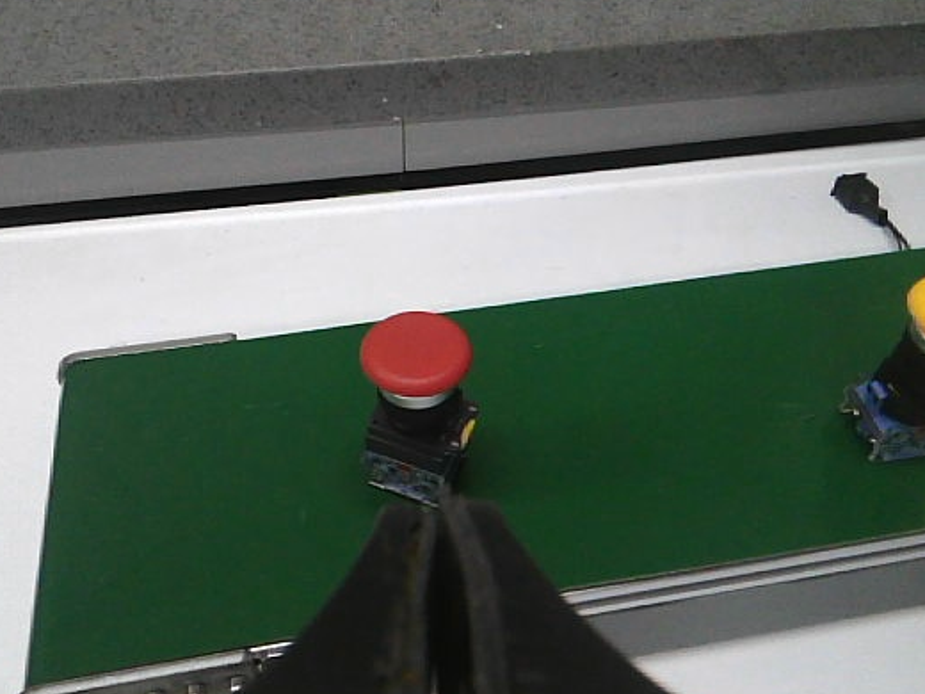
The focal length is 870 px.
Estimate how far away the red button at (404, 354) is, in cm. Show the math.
Actual span ≈ 3.8 cm
Edge pixels: (361, 354), (472, 354)
Span in the image = 472 - 361 = 111 px
Distance from the camera = focal length · actual span / span in the image = 870 · 3.8 / 111 = 29.8 cm
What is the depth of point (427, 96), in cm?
53.1
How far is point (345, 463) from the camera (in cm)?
35.7
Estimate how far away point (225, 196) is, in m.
0.59
